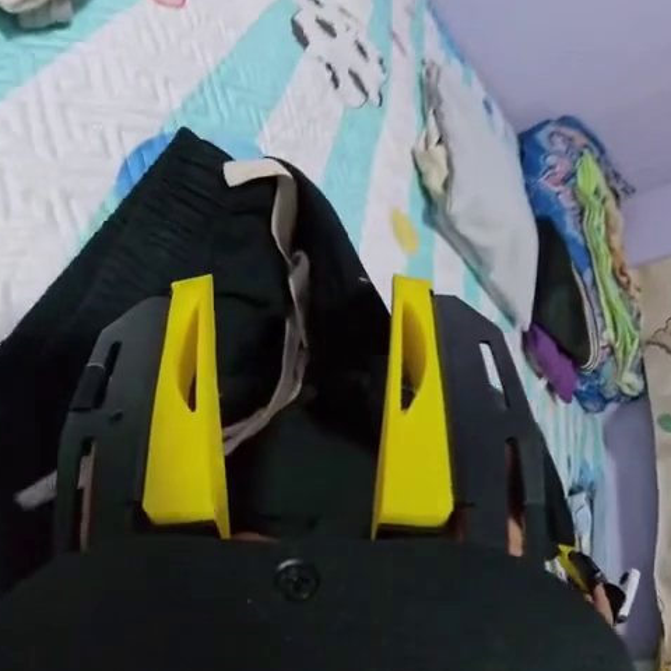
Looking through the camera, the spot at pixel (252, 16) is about 29.0cm away.
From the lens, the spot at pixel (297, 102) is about 32.5cm away.
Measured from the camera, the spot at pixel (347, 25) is 43.3cm away.
